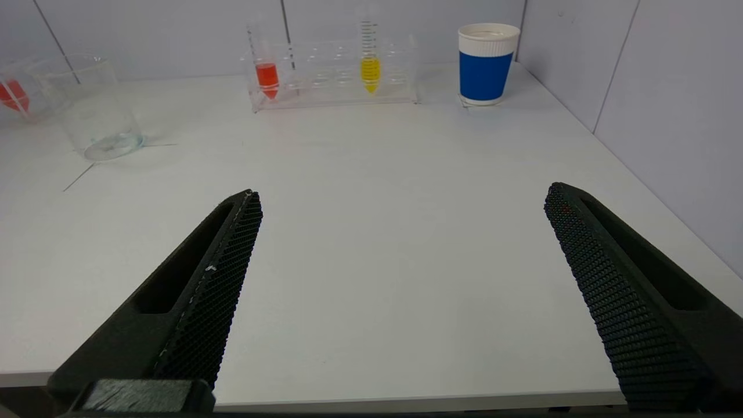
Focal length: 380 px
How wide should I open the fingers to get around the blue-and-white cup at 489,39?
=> 6.3 centimeters
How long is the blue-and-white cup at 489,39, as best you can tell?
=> 10.9 centimeters
